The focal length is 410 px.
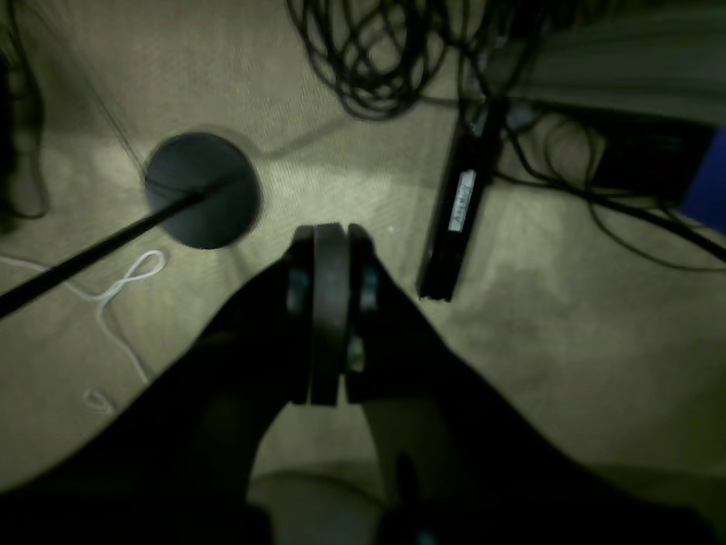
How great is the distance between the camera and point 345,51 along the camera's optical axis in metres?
0.282

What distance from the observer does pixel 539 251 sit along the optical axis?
33.5 centimetres

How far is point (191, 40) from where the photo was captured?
0.923 ft

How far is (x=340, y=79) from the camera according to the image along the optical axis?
0.948 ft

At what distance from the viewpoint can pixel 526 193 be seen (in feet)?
1.041

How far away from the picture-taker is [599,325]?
35.7 cm

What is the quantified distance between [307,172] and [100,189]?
17.6cm

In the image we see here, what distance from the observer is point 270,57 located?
285 millimetres

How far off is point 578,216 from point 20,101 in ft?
1.441

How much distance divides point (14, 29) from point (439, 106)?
314mm

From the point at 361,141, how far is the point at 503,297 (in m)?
0.171

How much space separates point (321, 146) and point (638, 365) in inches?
12.80

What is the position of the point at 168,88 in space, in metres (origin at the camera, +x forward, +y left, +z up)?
(0.295, 0.145, 0.136)

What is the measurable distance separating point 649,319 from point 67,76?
0.496 metres

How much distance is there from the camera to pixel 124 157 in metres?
0.314

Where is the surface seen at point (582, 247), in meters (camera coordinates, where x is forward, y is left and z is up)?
(0.332, -0.169, 0.019)

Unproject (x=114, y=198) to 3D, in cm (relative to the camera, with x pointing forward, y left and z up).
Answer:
(33.0, 20.9, 6.2)

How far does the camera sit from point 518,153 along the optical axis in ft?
1.010
